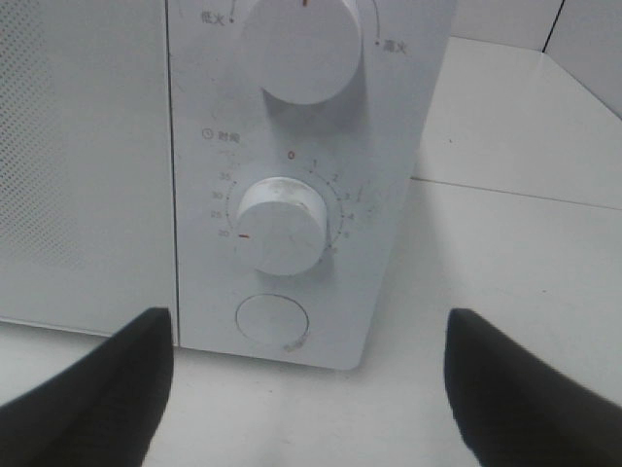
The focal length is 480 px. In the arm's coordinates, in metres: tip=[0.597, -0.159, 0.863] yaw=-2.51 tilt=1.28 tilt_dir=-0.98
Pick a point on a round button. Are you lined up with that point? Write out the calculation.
Round button: at (273, 322)
Going straight down, the gripper lands: below the picture
Error right in the picture ≈ -0.003 m
Error up in the picture ≈ 0.081 m
Picture right, in the arm's axes = (cos(yaw), sin(yaw)) = (cos(-2.51), sin(-2.51)) = (-0.807, -0.590)
Picture up, in the arm's axes = (-sin(yaw), cos(yaw)) = (0.590, -0.807)
Move = error right · picture right + error up · picture up = -0.003 · (-0.807, -0.590) + 0.081 · (0.590, -0.807) = (0.050, -0.064) m
Target = tip + move = (0.597, -0.159) + (0.050, -0.064) = (0.647, -0.223) m
Distance to move = √(0.050² + (-0.064)²) = 0.081 m
Lined up (within 0.02 m)? 0.081 ≥ 0.02, so no
